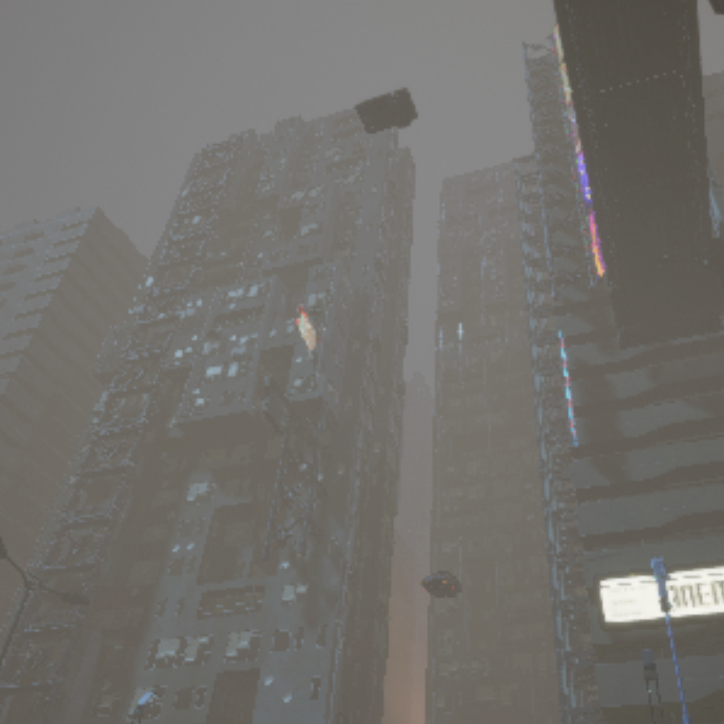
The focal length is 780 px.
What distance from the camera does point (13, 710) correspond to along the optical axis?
52225mm

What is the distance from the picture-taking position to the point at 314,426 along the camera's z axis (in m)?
58.5

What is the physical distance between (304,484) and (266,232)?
32.7 m

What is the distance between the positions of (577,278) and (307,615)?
2798cm

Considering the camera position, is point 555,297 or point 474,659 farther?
point 474,659

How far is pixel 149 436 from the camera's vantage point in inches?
2551

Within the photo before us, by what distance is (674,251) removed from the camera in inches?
1652

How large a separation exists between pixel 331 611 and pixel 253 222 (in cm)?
4471

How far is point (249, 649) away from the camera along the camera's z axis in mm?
48132

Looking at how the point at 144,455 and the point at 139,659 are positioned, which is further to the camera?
the point at 144,455

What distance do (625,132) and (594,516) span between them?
2037 cm

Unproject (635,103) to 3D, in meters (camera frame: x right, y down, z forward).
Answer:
(13.05, -12.25, 36.22)

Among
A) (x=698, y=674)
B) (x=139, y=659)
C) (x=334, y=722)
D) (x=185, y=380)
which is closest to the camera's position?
(x=698, y=674)

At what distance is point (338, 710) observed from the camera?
45.3m

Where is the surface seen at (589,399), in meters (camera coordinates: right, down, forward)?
(14.22, 2.38, 47.51)

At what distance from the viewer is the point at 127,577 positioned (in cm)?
5556

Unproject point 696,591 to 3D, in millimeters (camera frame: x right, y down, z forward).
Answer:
(16398, 11250, 37011)

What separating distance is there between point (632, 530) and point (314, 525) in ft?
66.6

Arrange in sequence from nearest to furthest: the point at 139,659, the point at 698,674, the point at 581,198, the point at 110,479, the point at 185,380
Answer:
1. the point at 698,674
2. the point at 139,659
3. the point at 581,198
4. the point at 110,479
5. the point at 185,380

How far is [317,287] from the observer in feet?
212

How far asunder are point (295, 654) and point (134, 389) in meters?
28.1

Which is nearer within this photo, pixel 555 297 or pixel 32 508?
pixel 555 297

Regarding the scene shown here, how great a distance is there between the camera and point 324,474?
180 feet
